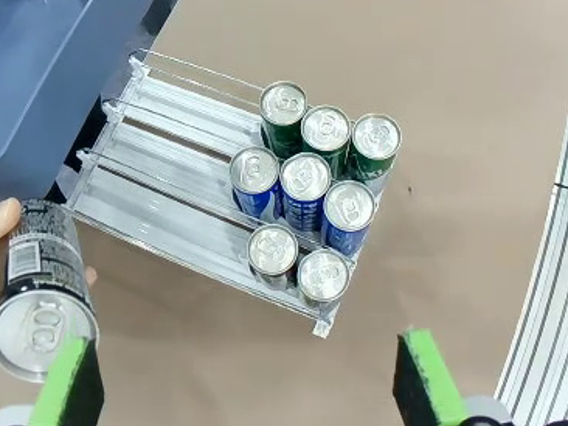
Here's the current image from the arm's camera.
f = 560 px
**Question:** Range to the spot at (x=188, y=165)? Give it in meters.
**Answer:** ~0.709 m

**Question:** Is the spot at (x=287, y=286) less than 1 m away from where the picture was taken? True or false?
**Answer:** True

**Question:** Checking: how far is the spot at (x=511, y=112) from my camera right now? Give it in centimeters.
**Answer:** ~72.4 cm

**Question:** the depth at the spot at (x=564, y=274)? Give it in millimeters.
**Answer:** ~793 mm

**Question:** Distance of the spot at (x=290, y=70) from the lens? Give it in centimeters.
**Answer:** ~74.8 cm

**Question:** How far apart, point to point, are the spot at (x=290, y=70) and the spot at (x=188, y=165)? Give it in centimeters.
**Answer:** ~19.3 cm

